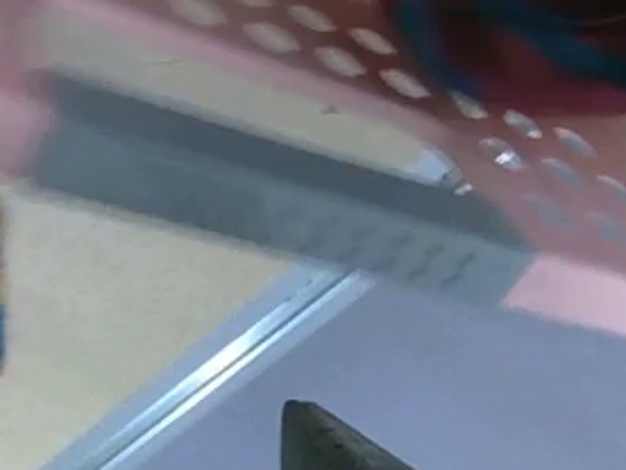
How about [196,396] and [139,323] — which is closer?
[139,323]

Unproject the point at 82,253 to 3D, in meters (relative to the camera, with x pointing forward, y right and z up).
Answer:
(0.233, -0.055, -0.005)

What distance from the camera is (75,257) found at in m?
0.233

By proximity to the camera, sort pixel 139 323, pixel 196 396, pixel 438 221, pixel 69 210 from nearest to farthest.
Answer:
pixel 438 221, pixel 69 210, pixel 139 323, pixel 196 396

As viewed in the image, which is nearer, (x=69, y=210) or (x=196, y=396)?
(x=69, y=210)

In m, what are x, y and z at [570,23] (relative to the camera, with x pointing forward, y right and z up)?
(0.202, 0.049, 0.041)

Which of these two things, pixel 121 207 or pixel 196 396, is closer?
pixel 121 207

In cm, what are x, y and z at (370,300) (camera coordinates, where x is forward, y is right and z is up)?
(31.7, 1.7, -2.0)

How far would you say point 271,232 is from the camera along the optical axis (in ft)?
0.455

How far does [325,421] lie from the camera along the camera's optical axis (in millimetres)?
129

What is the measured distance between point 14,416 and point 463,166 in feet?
0.484

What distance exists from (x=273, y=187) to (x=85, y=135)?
1.13 inches

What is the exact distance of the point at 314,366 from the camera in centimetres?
31.5

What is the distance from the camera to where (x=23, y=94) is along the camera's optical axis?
11.3 centimetres

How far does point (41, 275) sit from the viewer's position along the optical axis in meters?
0.232

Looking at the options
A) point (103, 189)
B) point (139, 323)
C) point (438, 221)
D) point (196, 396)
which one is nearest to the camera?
point (103, 189)

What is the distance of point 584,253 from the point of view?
0.584 feet

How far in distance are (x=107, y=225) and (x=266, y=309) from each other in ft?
0.197

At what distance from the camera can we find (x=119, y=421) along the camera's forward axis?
28.5cm

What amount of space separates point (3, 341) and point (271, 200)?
127 mm

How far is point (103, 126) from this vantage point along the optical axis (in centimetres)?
11.9

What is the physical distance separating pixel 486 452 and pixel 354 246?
142mm
